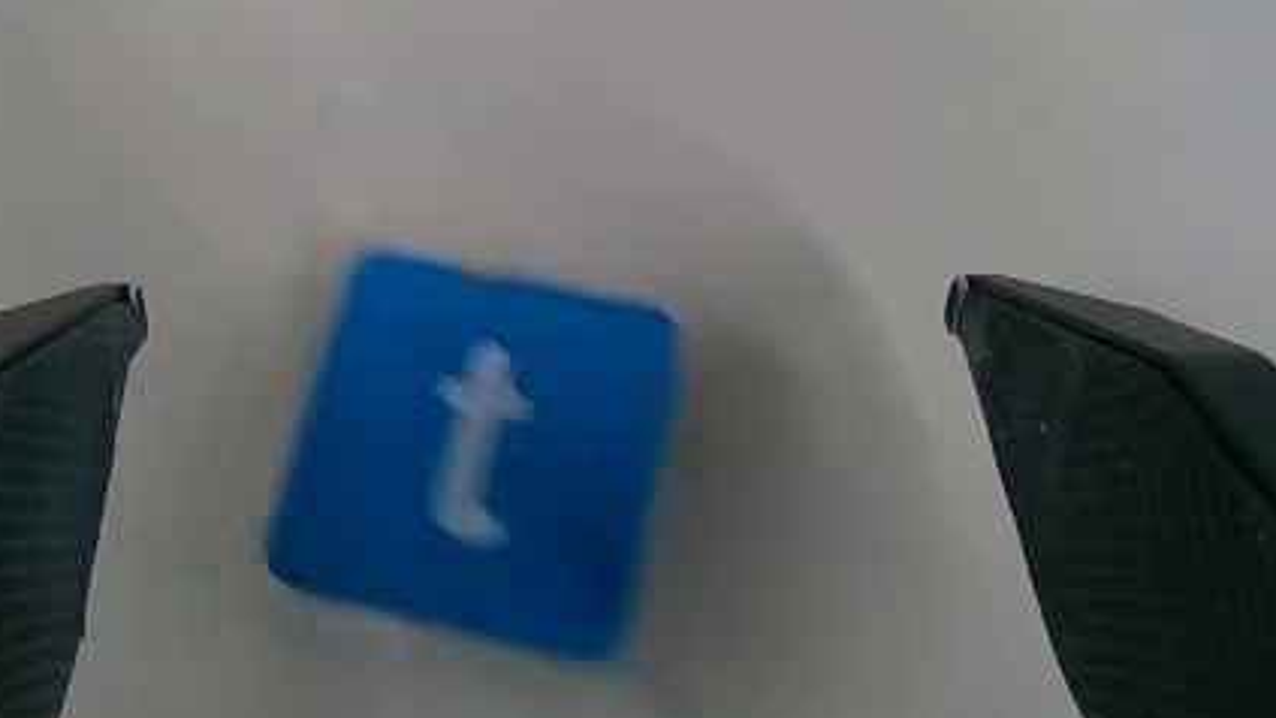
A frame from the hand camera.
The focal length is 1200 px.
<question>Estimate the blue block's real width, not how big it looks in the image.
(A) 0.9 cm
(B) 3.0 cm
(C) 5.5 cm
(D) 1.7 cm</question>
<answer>(B) 3.0 cm</answer>
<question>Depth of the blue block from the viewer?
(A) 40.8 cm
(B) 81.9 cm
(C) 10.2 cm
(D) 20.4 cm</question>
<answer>(C) 10.2 cm</answer>
